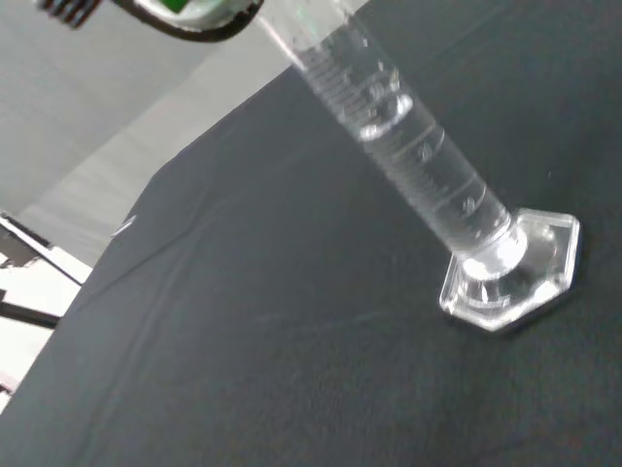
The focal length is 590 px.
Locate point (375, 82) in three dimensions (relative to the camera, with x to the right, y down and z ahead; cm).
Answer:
(2.0, -5.0, 19.5)

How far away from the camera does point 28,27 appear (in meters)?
1.67

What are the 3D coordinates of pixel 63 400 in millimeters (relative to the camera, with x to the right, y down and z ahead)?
(-212, 141, 508)

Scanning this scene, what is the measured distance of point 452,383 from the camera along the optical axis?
0.23m

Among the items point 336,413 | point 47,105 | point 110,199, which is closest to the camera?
point 336,413

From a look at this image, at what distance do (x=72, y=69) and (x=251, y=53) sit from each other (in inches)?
20.67

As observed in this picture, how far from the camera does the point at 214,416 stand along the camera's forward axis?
324 mm

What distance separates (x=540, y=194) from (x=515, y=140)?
0.177 feet

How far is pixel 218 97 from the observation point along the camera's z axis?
5.942 feet

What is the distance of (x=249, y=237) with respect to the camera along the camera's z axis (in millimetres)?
475

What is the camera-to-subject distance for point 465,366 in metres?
0.23

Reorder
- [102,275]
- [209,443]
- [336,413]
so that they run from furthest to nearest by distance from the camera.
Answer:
[102,275], [209,443], [336,413]

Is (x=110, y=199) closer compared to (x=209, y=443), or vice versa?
(x=209, y=443)

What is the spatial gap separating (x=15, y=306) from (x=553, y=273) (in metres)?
0.68

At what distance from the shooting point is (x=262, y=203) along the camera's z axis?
1.665 feet

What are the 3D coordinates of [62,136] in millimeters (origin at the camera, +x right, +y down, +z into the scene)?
(-789, -308, 1884)

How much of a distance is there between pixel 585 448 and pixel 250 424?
0.549 ft

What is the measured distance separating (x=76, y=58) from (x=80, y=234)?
29.27 inches

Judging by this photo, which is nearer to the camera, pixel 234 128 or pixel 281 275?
pixel 281 275

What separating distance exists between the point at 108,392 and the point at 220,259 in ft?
0.43

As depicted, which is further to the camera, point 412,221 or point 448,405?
point 412,221

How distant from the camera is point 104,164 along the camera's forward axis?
77.40 inches

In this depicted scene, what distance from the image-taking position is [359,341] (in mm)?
282
